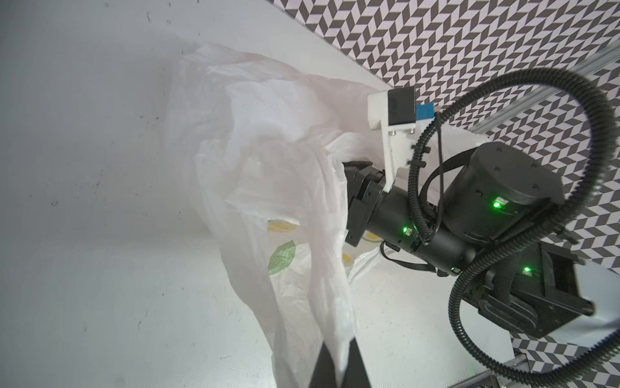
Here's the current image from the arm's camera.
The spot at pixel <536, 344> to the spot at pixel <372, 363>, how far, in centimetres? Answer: 61.9 centimetres
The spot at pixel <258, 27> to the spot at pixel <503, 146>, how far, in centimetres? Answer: 45.3 centimetres
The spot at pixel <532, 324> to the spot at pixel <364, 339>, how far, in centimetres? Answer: 23.3 centimetres
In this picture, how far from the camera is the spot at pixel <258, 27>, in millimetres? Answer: 412 millimetres
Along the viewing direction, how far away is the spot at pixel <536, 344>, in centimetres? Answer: 63.2 centimetres
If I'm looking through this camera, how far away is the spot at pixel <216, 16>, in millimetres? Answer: 367 millimetres
